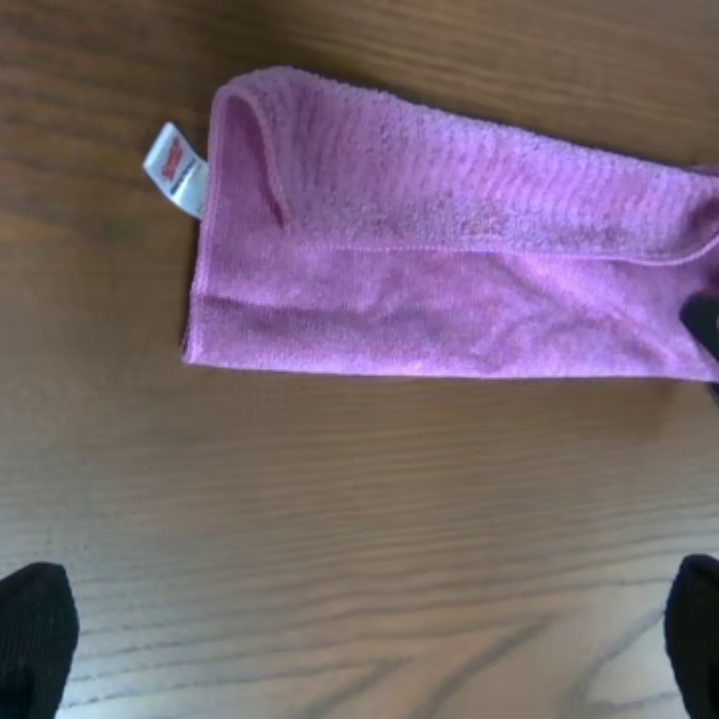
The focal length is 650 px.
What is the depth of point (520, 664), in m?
0.310
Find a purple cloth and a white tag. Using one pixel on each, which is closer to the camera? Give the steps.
Purple cloth: pixel (436, 242), depth ≈ 27.3 cm
White tag: pixel (178, 172), depth ≈ 24.6 cm
Depths: 24.6 < 27.3
Closer: white tag
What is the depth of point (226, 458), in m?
0.253
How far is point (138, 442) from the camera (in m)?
0.240
